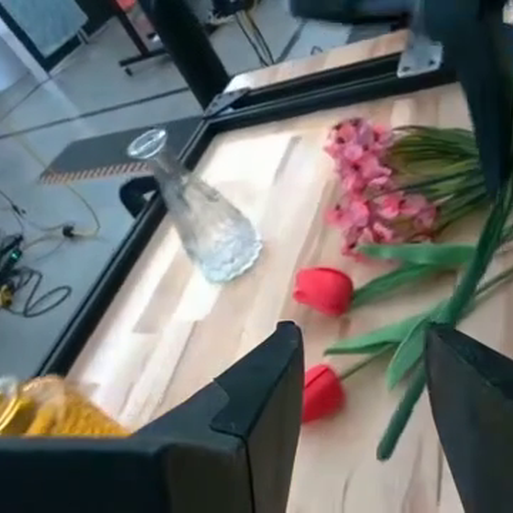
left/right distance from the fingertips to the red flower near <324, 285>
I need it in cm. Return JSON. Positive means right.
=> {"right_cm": -1.0}
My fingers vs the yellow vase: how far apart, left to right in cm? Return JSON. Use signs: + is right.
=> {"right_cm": -20.1}
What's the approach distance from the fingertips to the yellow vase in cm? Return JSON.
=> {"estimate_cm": 15.1}
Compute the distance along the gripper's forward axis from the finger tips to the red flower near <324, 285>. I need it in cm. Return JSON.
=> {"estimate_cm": 22.7}
